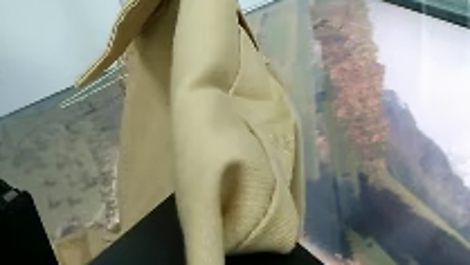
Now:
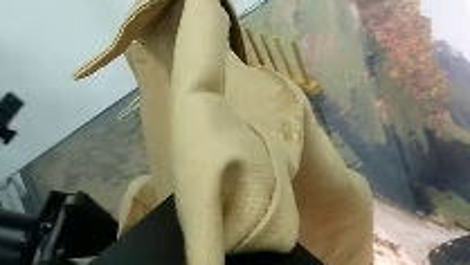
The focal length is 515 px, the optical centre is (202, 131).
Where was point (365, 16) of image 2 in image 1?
[324, 53]
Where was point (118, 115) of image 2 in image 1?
[60, 104]
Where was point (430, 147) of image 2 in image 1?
[361, 191]
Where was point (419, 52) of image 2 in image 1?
[368, 97]
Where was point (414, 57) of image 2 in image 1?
[363, 101]
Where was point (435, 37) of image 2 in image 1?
[386, 85]
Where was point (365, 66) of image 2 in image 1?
[314, 101]
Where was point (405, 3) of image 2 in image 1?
[364, 48]
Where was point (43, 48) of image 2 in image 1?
out of view
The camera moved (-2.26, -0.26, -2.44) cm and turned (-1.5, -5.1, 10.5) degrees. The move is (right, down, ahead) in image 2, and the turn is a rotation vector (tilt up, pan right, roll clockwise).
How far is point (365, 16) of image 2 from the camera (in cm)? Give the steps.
Match in image 1: (324, 53)
Lens distortion: small
Corrected for the turn = (324, 53) rotated by (1.5, 5.1, -10.5) degrees = (356, 11)
Shift in x = 356 - 365 = -9 px, too small to triangulate
Estimated depth ≈ 91.2 cm
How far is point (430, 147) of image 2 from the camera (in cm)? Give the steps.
Match in image 1: (361, 191)
Lens distortion: small
Corrected for the turn = (361, 191) rotated by (1.5, 5.1, -10.5) degrees = (420, 144)
Shift in x = 420 - 430 = -10 px
Pixels from centre = 420 - 202 = 218 px
Depth = (focal length × move right - pixels from centre × move ahead) / shift = (515 × (-2.26) - 218 × (-2.44)) / (-10) = (-1163.9 - (-531.92)) / (-10) = -631.98 / (-10) = 63.2 cm
